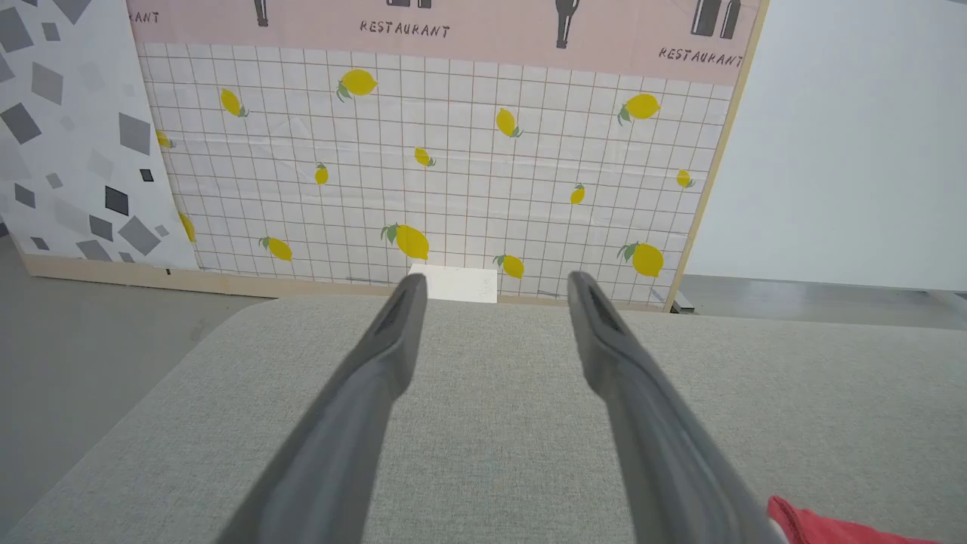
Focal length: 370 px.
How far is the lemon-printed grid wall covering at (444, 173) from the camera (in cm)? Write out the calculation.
True size ≈ 125.7 cm
Opposite edges: (165, 152), (700, 194)
Apparent size = √((700 - 165)² + (194 - 152)²) = 537 px
Distance from the camera = focal length × true size / apparent size = 370 × 125.7 / 537 = 86.6 cm
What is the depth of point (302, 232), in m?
0.933
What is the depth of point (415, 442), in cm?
26.0
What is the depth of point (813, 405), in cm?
30.5
